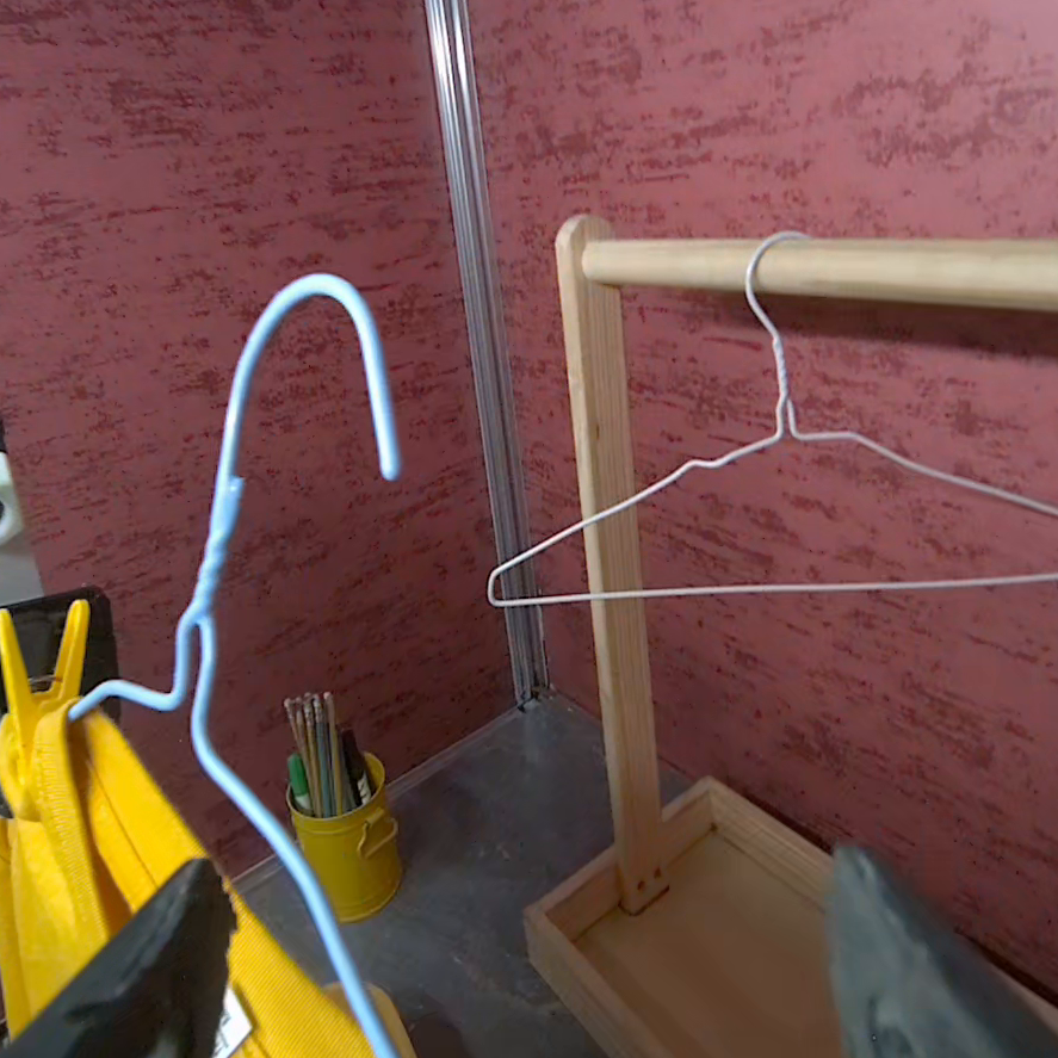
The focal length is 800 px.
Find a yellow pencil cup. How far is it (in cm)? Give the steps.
Location: (346, 845)
Edge pixels: (310, 864), (394, 822)
Size in the image = sqrt((394 - 310)^2 + (864 - 822)^2) = 94 px
Physical size ≈ 8.6 cm
Depth = focal length * physical size / size in the image = 800 * 8.6 / 94 = 73.2 cm
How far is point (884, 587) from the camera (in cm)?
64.3
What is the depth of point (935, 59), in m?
0.504
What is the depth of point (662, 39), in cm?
66.8
